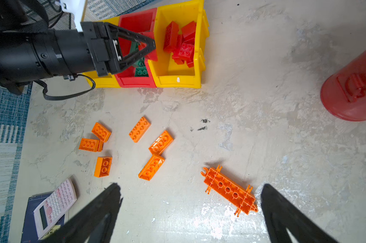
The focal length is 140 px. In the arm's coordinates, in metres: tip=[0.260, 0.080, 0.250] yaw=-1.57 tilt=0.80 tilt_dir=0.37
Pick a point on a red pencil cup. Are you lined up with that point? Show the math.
Red pencil cup: pixel (356, 92)
Spot straight below the gripper: (227, 167)
Error right in the image ≈ 0.187 m
Error up in the image ≈ 0.100 m
Image right, in the arm's axes = (cos(yaw), sin(yaw)) = (cos(-1.57), sin(-1.57)) = (0.001, -1.000)
Image up, in the arm's axes = (-sin(yaw), cos(yaw)) = (1.000, 0.001)
Move = error right · image right + error up · image up = 0.187 · (0.001, -1.000) + 0.100 · (1.000, 0.001) = (0.100, -0.187) m
Target = tip + move = (0.260, 0.080) + (0.100, -0.187) = (0.360, -0.107) m
Length of the move = √(0.100² + (-0.187)²) = 0.212 m
Lined up (within 0.02 m)? 0.212 ≥ 0.02, so no
